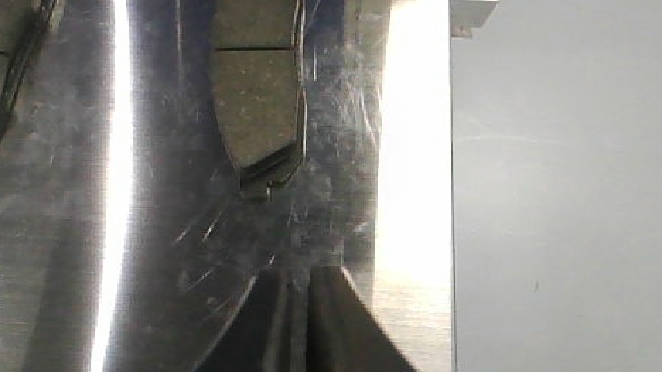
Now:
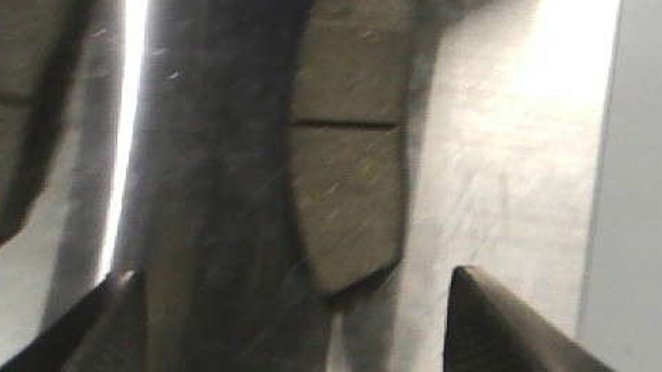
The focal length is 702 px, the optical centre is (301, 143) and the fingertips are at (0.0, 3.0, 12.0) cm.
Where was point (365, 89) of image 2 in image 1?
[264, 23]
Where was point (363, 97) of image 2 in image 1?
[262, 29]
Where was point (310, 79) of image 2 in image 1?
[223, 19]
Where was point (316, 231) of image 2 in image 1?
[232, 122]
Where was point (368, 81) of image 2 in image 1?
[266, 18]
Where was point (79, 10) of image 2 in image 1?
out of view
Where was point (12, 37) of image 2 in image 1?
out of view
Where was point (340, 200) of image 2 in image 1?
[249, 99]
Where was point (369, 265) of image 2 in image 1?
[274, 144]
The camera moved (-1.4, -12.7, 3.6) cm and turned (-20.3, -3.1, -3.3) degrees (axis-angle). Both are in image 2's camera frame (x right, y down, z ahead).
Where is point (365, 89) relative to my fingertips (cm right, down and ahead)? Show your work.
In image 1: (264, 23)
Lens distortion: small
With the camera's turn undone = (264, 23) rotated by (20.3, 3.1, 3.3) degrees = (316, -263)
Parallax in y = -263 - 89 = -352 px
Pixels from centre = -263 - 143 = -406 px
Depth = (focal length × move down - pixels from centre × move ahead) / parallax = (702 × (-12.7) - (-406) × 3.6) / (-352) = (-8915.4 - (-1461.6)) / (-352) = -7453.8 / (-352) = 21.2 cm
Right of the camera = (x - centre x) × depth / focal length = (365 - 301) × 21.2 / 702 = 1.9 cm
Down from the camera = (y - centre y) × depth / focal length = (89 - 143) × 21.2 / 702 = -1.6 cm
From the fingertips = (right, down, depth) - fingertips = (1.9, -1.6, 21.2) - (0.0, 3.0, 12.0) = (1.9, -4.6, 9.2) cm
Between the fingers? no
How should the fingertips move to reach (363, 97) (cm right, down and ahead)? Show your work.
In image 1: (262, 29)
Lens distortion: small
With the camera's turn undone = (262, 29) rotated by (20.3, 3.1, 3.3) degrees = (313, -255)
Parallax in y = -255 - 97 = -352 px
Pixels from centre = -255 - 143 = -398 px
Depth = (focal length × move down - pixels from centre × move ahead) / parallax = (702 × (-12.7) - (-398) × 3.6) / (-352) = (-8915.4 - (-1432.8)) / (-352) = -7482.6 / (-352) = 21.3 cm
Right of the camera = (x - centre x) × depth / focal length = (363 - 301) × 21.3 / 702 = 1.9 cm
Down from the camera = (y - centre y) × depth / focal length = (97 - 143) × 21.3 / 702 = -1.4 cm
From the fingertips = (right, down, depth) - fingertips = (1.9, -1.4, 21.3) - (0.0, 3.0, 12.0) = (1.9, -4.4, 9.3) cm
Between the fingers? no
